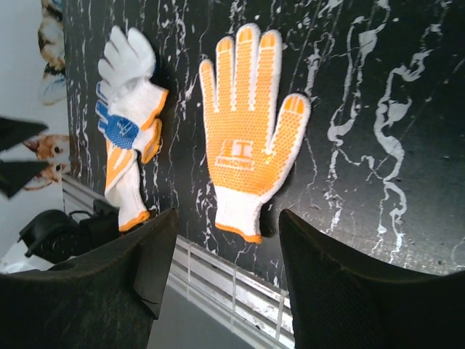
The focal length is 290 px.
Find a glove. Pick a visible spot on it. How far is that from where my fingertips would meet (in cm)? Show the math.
Where the fingertips would meet: pixel (228, 215), depth ≈ 14.9 cm
Glove: pixel (251, 155), depth ≈ 31.6 cm
Ahead = object depth - fingertip depth = 31.6 - 14.9 = 16.7 cm
Right of the fingertips ≈ 2.2 cm
Down from the fingertips ≈ -4.4 cm
Total distance = √(ahead² + right² + down²) = √(16.7² + 2.2² + (-4.4)²) = 17.4 cm
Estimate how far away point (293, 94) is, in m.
0.275
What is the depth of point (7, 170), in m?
0.439
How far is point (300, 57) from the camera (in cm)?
27.0
